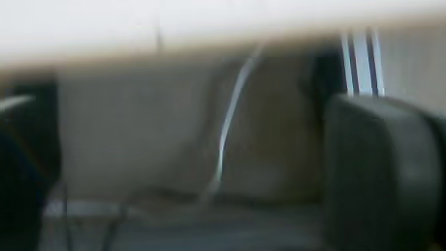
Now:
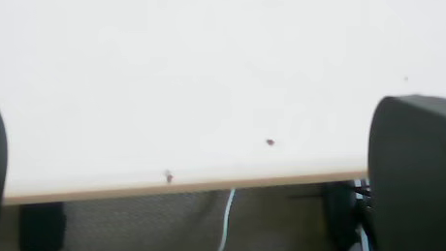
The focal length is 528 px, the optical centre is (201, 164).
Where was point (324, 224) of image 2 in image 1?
[318, 154]
